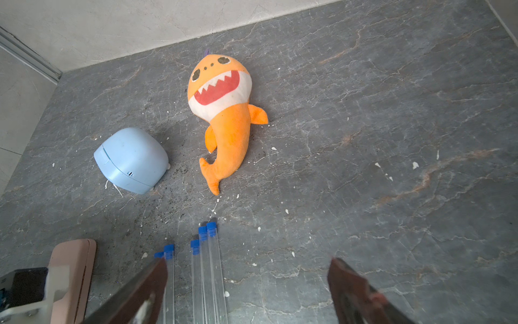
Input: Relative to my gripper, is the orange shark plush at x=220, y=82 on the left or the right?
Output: left
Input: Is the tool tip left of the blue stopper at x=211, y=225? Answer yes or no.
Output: no
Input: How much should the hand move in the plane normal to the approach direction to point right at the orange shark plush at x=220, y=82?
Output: 5.0 cm to the left, then 6.4 cm up
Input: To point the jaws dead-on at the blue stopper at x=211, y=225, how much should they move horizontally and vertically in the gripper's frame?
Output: 6.4 cm to the left, then 12.9 cm down
